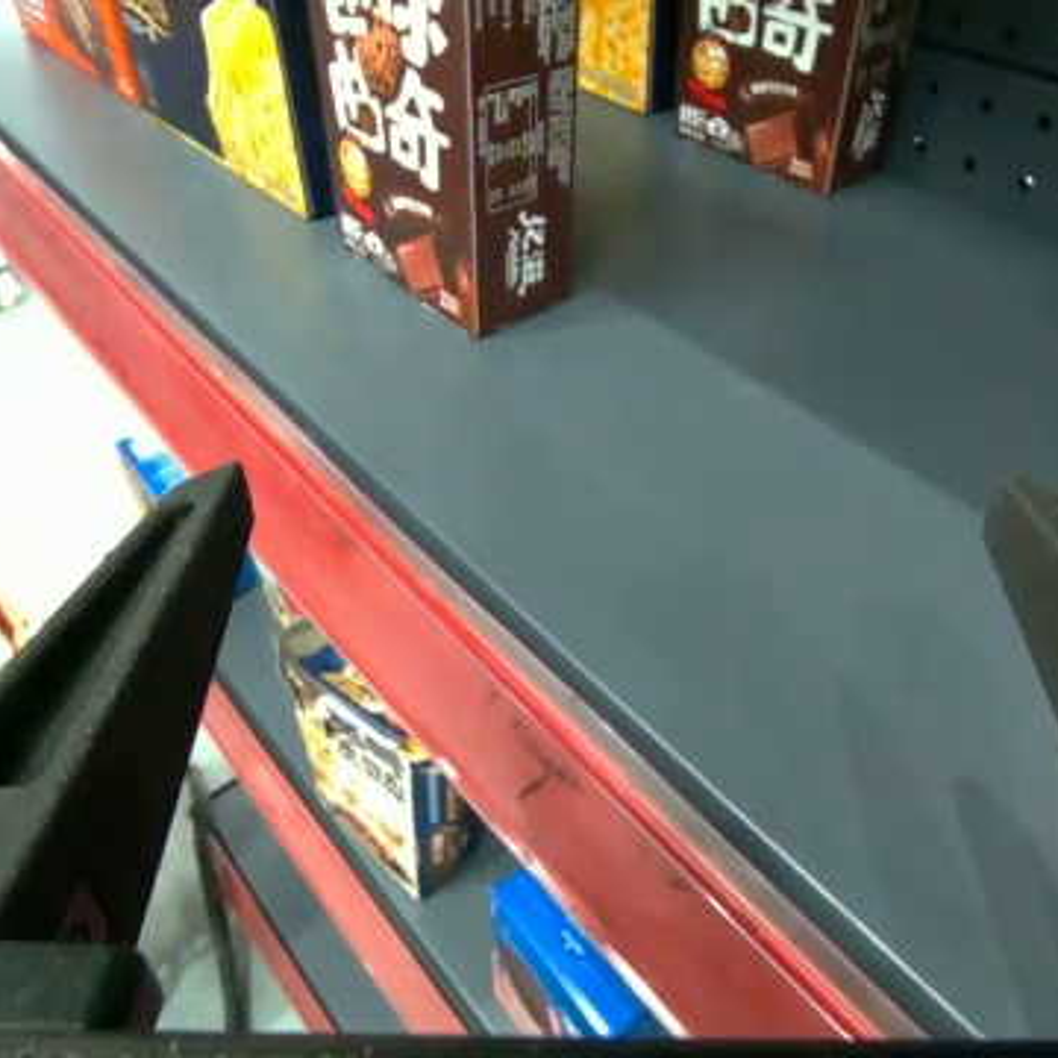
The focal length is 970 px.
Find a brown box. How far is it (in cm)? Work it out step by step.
Pixel: (792, 63)
Edge pixels: (680, 96), (889, 96)
Size in the image = 889 − 680 = 209 px
Physical size ≈ 9.3 cm
Depth = focal length × physical size / size in the image = 970 × 9.3 / 209 = 43.2 cm
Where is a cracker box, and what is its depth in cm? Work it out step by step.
Pixel: (380, 783)
Edge pixels: (280, 665), (453, 869)
Size in the image = √((453 − 280)² + (869 − 665)²) = 267 px
Physical size ≈ 16.5 cm
Depth = focal length × physical size / size in the image = 970 × 16.5 / 267 = 59.9 cm
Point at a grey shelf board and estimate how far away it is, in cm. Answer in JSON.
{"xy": [695, 468], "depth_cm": 29.8}
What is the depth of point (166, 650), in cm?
9.7
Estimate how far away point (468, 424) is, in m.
0.312
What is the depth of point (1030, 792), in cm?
22.1
